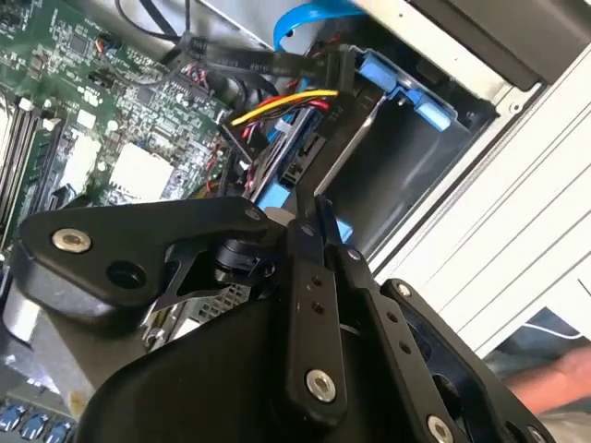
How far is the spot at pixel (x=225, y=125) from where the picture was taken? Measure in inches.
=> 6.5 in.
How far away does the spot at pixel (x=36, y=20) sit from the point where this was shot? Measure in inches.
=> Close to 10.9 in.
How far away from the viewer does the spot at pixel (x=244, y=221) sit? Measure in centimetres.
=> Roughly 10.6 cm from the viewpoint.
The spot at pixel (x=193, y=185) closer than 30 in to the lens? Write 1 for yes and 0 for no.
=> 1
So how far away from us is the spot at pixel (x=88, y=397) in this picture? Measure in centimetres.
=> Around 5.9 cm.
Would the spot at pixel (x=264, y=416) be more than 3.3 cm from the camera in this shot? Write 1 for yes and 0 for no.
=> 1
